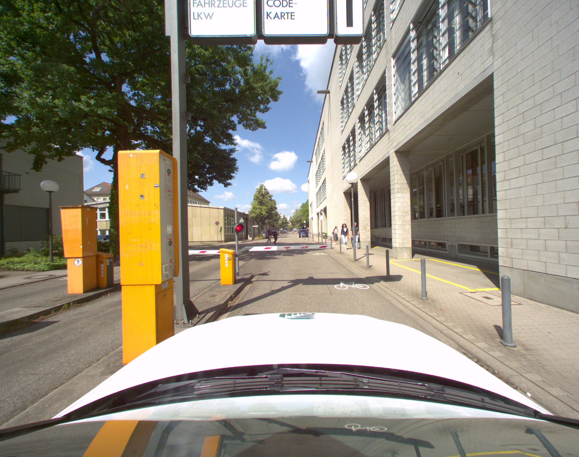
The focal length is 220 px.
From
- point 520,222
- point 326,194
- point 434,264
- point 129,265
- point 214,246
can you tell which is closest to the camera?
point 129,265

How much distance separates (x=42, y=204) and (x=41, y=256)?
716cm

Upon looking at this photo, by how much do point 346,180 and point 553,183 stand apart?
22.0ft

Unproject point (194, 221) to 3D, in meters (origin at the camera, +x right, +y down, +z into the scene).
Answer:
(-13.31, -0.97, 31.41)

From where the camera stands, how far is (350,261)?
383 inches

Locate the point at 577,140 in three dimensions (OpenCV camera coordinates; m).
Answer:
(4.50, -1.36, 3.37)

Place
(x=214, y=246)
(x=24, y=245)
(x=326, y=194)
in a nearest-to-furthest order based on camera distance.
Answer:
(x=24, y=245), (x=214, y=246), (x=326, y=194)

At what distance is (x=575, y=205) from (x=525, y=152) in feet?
4.34

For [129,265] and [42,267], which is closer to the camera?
[129,265]

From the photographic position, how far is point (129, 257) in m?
2.42

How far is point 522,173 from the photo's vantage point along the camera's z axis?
13.8 ft

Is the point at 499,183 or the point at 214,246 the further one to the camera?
the point at 214,246

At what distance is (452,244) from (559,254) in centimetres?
687

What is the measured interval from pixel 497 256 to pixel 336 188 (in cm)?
1959

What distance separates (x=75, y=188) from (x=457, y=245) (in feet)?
86.4

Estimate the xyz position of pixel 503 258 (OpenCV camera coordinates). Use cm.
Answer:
(458, 64, 463)

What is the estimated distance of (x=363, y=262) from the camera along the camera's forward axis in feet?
30.7

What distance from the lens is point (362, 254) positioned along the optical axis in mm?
11971

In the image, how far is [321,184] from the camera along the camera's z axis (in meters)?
37.7

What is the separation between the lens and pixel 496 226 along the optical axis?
15.7ft

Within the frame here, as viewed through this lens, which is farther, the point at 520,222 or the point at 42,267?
the point at 42,267

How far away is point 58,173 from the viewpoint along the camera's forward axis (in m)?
16.9

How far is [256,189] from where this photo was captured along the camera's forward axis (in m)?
46.3
